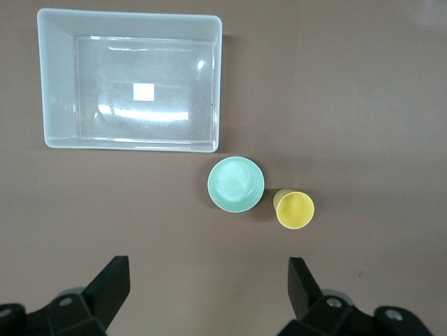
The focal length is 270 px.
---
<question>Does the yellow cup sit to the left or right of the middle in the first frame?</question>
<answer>Right</answer>
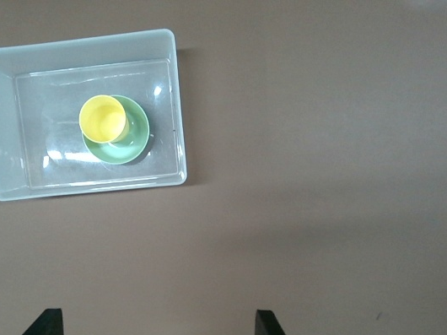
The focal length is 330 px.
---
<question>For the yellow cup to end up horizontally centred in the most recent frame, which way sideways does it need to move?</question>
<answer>Right</answer>
